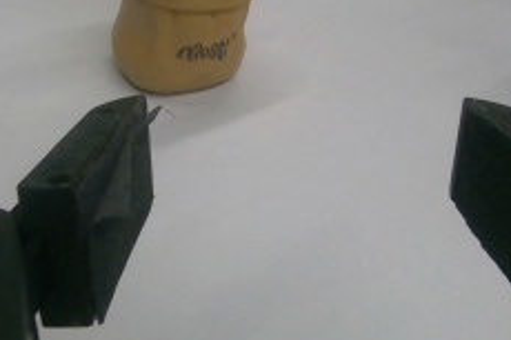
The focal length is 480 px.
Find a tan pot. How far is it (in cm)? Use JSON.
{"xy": [178, 34], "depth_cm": 27.1}
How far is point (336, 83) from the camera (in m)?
0.348
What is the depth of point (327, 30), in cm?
41.0
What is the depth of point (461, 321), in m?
0.215
